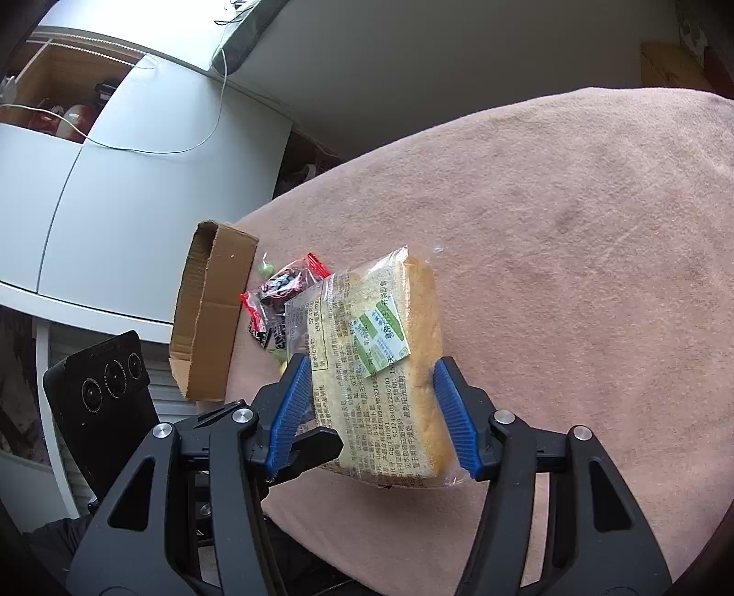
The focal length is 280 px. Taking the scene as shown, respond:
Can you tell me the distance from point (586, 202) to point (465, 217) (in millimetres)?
83

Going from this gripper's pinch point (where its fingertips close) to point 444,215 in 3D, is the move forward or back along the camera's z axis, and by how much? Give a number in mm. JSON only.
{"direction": "forward", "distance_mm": 58}

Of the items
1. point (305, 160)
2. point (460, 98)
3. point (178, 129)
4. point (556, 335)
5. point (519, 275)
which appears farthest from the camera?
point (305, 160)

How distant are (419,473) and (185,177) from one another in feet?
2.178

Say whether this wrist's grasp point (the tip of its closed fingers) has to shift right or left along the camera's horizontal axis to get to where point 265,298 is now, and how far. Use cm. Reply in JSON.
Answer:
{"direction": "left", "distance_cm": 9.4}

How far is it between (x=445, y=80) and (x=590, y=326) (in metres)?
0.628

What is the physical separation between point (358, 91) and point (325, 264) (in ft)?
1.798

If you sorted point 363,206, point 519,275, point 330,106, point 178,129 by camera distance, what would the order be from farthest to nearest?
point 330,106
point 178,129
point 363,206
point 519,275

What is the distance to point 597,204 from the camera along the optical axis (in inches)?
4.59

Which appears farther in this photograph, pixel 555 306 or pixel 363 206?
pixel 363 206

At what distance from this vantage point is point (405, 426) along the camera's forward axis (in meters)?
0.105

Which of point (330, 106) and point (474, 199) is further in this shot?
point (330, 106)

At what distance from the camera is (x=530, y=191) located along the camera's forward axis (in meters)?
0.148

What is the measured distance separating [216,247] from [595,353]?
15.06 inches

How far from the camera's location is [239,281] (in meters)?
0.353

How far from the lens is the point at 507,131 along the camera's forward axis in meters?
0.164

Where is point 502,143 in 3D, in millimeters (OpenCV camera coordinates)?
(95, -105, 165)

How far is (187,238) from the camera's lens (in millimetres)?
504

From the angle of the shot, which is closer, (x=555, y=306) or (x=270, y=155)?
(x=555, y=306)

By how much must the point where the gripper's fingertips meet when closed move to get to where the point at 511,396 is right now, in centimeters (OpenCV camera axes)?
(7.7, 2.1, 0.3)

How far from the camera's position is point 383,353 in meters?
0.114

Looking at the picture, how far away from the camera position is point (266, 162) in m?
0.658

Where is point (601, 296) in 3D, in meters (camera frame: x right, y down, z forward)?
(0.121, 0.003, 0.110)

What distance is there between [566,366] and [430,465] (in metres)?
0.086

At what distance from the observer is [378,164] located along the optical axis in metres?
0.246

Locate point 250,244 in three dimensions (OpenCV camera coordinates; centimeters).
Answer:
(-16.2, -6.5, 36.0)

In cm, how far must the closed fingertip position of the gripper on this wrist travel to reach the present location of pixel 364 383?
1.4
